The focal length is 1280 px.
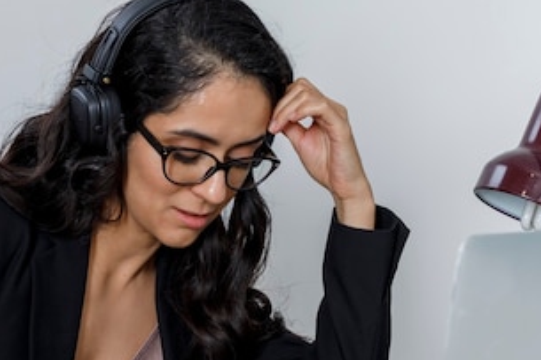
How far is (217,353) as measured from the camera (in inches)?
61.0

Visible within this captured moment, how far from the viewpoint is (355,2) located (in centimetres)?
239

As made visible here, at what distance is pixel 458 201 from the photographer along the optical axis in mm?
2404

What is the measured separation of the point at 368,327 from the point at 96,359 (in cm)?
33

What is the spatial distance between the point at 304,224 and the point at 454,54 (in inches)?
16.7

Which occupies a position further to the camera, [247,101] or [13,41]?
[13,41]

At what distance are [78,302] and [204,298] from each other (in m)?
0.21

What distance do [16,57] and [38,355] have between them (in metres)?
1.00

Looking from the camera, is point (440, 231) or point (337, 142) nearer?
point (337, 142)

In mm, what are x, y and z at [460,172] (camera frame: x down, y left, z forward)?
(-13, -356, 2399)

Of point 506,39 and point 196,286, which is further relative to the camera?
point 506,39

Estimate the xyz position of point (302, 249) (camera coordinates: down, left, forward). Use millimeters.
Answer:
(130, -60, 2396)

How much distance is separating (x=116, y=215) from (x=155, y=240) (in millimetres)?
75

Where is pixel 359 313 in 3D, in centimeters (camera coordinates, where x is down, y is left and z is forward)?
(16, -11, 152)

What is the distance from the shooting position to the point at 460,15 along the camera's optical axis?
2.39m

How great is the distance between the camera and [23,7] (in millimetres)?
2297

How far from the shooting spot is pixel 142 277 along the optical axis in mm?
1624

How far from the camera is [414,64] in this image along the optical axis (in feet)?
7.86

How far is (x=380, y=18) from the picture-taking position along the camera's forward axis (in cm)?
239

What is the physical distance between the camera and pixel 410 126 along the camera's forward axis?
7.86 ft

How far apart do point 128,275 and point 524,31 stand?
1.08 metres
